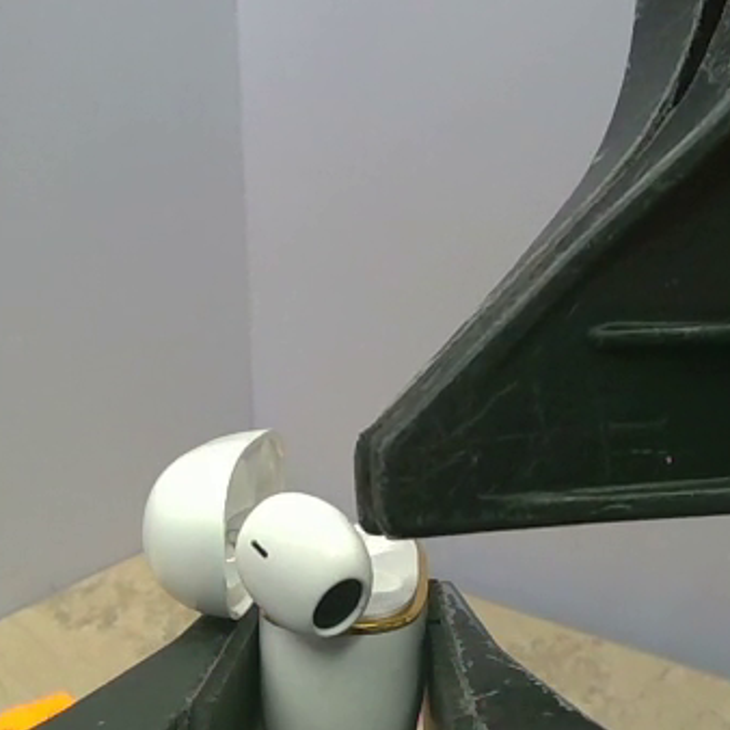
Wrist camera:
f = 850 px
Hey, how wide's the earbud at [303, 560]? Spell it out.

Two centimetres.

What is the distance between the camera and the earbud at [303, 560]? Spell it out.

Ten centimetres.

